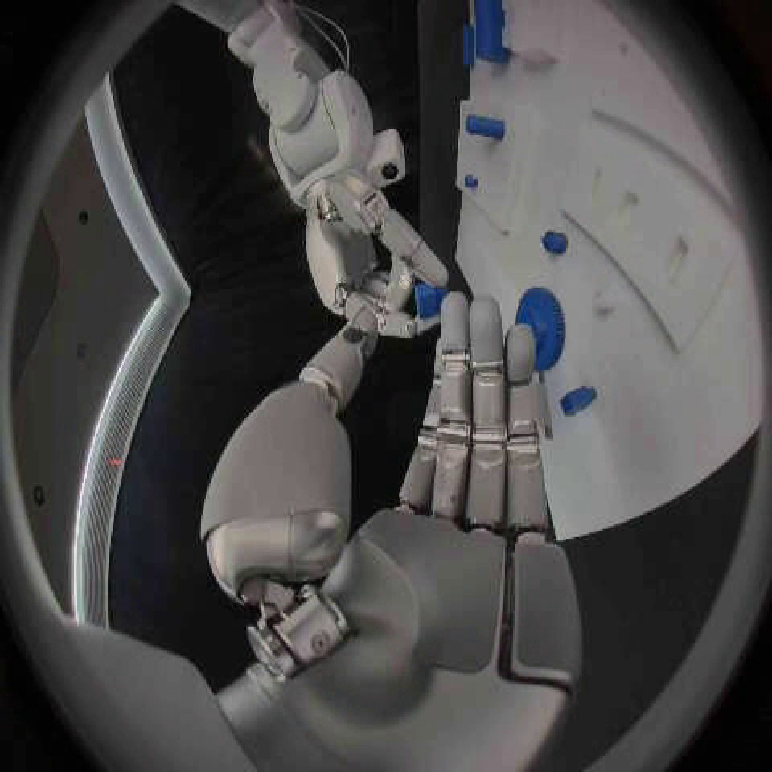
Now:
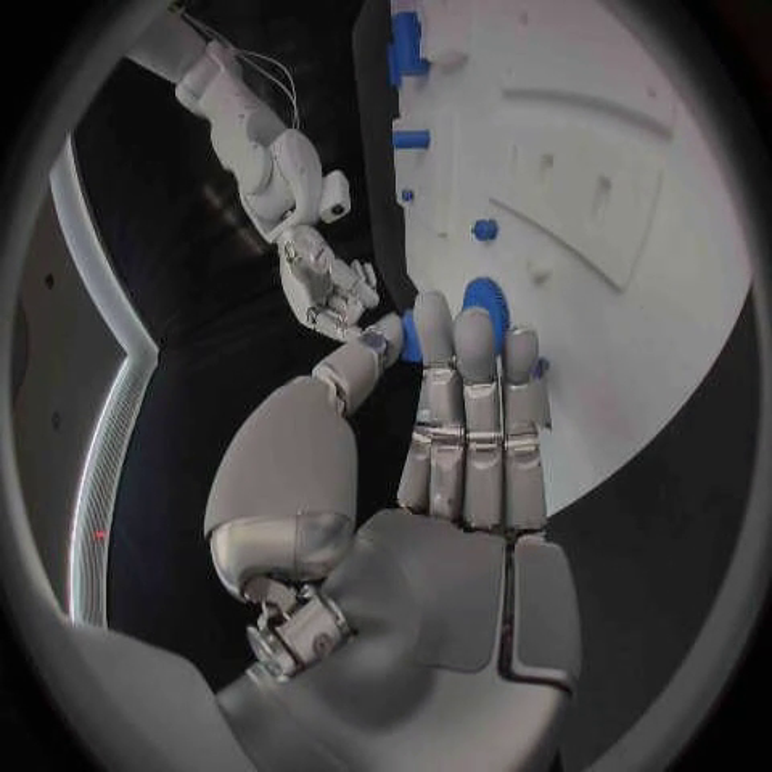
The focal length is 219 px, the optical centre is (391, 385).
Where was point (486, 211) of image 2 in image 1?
[558, 224]
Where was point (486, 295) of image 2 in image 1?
[545, 308]
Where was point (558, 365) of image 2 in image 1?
[608, 401]
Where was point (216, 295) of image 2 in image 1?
[254, 245]
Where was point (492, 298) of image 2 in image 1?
[552, 314]
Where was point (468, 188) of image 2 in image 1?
[541, 194]
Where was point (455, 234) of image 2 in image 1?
[520, 236]
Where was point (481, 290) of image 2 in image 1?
[540, 302]
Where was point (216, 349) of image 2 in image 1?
[250, 299]
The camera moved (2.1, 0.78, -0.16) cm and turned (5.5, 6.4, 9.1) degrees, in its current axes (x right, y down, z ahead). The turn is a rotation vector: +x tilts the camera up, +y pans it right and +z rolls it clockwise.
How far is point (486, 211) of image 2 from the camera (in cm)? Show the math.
Same point in image 1: (558, 224)
Lens distortion: too large to triangulate
Estimated depth ≈ 15.0 cm
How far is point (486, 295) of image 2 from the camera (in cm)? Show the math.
Same point in image 1: (545, 308)
Lens distortion: too large to triangulate
Estimated depth ≈ 16.8 cm
